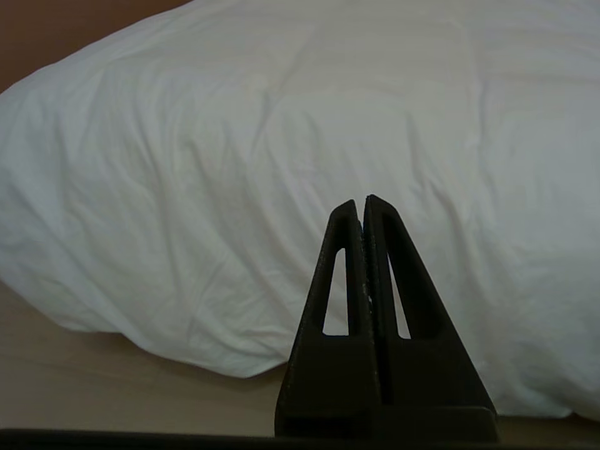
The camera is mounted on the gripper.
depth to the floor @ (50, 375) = 93.1 cm
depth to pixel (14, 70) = 145.8 cm
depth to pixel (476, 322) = 50.1 cm
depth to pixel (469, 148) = 50.0 cm
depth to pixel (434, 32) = 80.1 cm
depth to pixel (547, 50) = 70.4 cm
